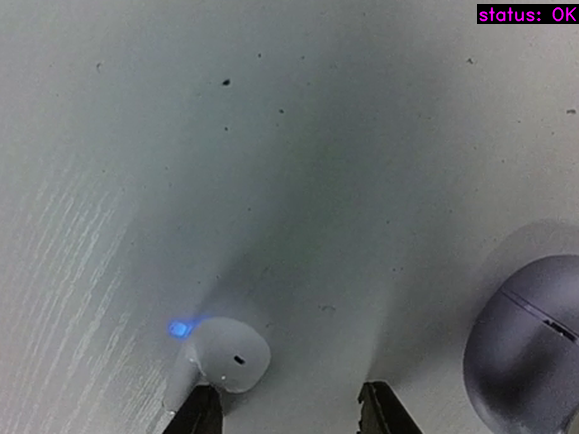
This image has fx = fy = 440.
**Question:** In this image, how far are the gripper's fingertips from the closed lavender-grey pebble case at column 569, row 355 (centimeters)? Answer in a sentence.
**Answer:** The separation between the fingertips and the closed lavender-grey pebble case at column 569, row 355 measures 6.3 centimetres.

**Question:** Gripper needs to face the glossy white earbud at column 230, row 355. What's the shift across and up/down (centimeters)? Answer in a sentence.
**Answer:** Lining the jaws up with the glossy white earbud at column 230, row 355 requires a translation of 1.4 centimetres left and 1.0 centimetres up.

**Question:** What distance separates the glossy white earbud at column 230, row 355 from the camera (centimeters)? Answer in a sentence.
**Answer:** The glossy white earbud at column 230, row 355 appears at a camera distance of 9.5 centimetres.

